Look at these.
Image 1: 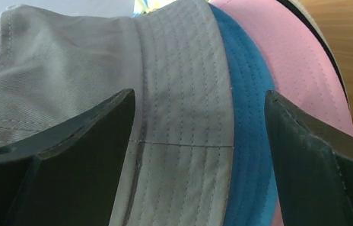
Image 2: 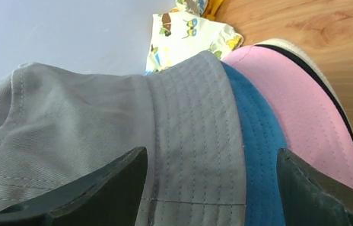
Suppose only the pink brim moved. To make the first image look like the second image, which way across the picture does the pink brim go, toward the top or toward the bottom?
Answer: toward the bottom
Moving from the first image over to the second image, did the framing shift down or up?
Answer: up
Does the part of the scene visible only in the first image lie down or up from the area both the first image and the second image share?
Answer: down
